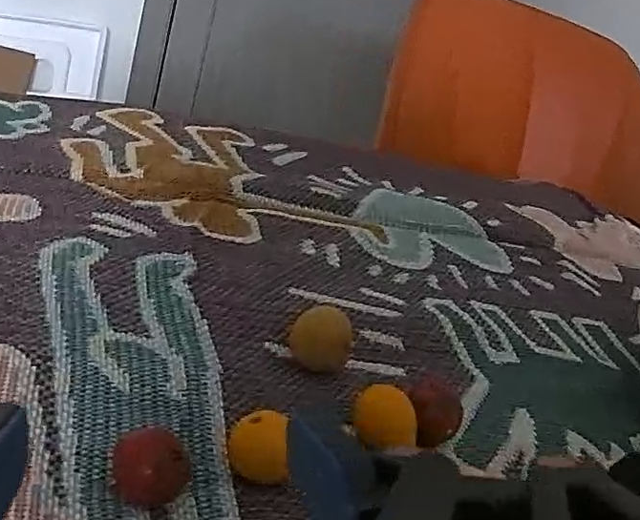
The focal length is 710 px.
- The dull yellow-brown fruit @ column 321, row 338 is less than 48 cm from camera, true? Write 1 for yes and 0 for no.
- 1
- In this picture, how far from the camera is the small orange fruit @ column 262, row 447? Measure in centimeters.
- 22 cm
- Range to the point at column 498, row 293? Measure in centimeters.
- 41 cm
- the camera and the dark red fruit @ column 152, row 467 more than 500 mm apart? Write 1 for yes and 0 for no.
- 0
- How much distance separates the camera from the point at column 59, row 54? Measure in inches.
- 61 in
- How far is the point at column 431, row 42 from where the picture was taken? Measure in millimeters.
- 787 mm
